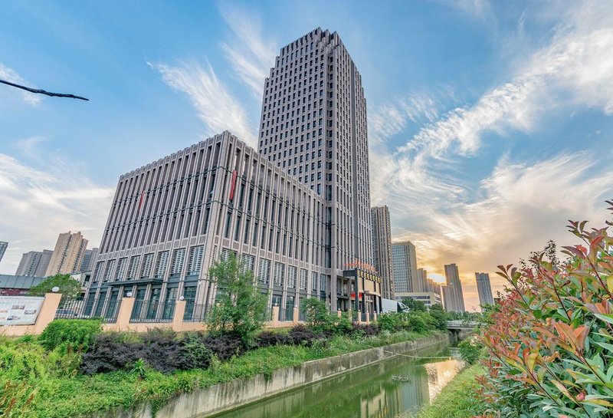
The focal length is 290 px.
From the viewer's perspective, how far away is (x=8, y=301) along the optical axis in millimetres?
11547

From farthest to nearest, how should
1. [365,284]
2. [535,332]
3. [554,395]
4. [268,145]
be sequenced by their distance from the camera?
[268,145] → [365,284] → [535,332] → [554,395]

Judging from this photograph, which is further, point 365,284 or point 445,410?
point 365,284

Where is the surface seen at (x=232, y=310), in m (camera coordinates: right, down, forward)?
(-4.08, 5.58, 15.84)

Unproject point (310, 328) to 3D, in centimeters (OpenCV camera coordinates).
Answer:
(33, 950, 2283)

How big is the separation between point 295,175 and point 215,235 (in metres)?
29.0

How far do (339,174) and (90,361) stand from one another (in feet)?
157

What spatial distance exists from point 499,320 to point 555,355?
311 centimetres

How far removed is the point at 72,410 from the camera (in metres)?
7.90

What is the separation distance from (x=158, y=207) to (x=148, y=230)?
300 centimetres

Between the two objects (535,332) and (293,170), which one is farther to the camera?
(293,170)

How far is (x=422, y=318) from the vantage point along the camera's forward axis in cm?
4431

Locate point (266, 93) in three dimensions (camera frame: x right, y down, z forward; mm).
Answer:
(-9323, -26815, 66562)

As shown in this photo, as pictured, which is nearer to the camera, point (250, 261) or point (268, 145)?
point (250, 261)

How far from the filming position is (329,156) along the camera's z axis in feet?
179

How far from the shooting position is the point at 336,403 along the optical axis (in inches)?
567

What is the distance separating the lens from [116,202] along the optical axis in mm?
40375

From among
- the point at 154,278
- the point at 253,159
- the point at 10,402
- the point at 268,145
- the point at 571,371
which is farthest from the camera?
the point at 268,145

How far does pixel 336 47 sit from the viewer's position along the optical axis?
6353 centimetres

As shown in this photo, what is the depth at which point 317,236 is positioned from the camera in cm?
4697

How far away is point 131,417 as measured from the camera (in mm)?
9133

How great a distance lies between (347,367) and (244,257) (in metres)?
16.5

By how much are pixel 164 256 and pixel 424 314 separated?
4194 centimetres
